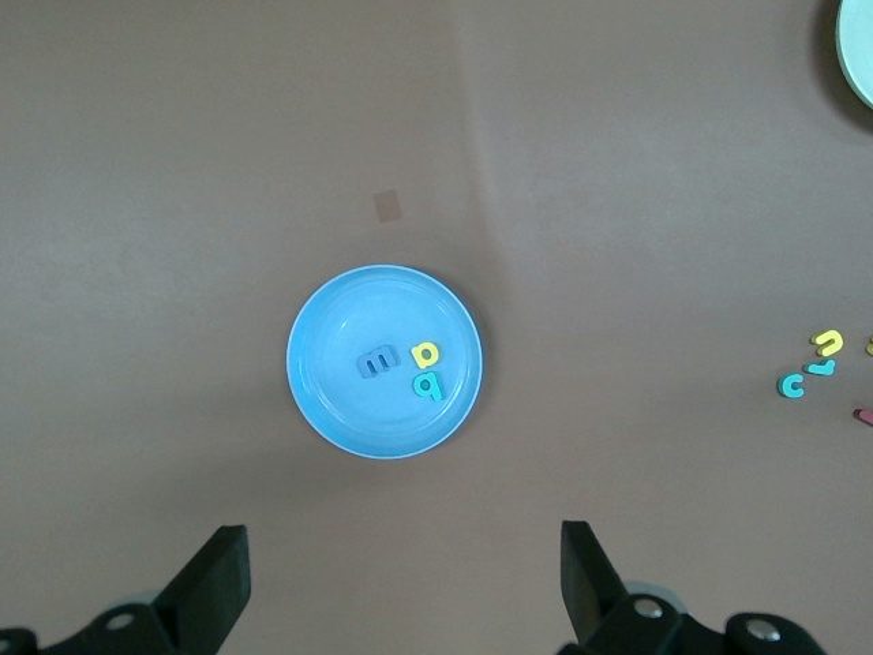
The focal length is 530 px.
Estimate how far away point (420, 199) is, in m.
0.538
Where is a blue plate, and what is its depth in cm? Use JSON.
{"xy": [383, 344], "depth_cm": 55.0}
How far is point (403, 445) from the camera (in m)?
0.550
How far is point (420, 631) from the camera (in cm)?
59.1
